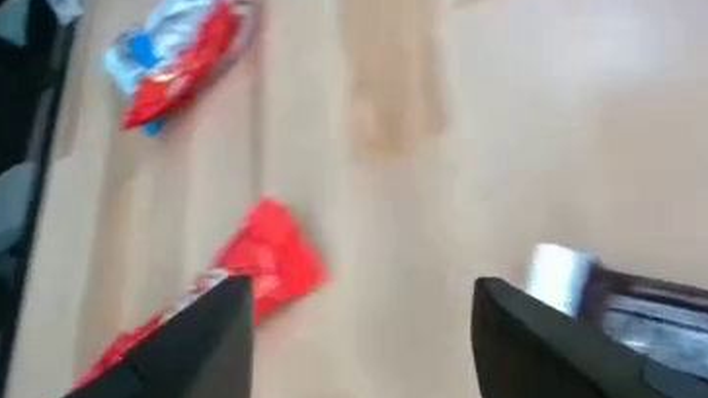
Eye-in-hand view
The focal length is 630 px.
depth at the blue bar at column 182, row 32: 32 centimeters
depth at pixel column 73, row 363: 30 centimeters
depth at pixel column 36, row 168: 40 centimeters
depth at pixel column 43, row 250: 36 centimeters
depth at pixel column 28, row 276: 36 centimeters
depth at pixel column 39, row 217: 38 centimeters
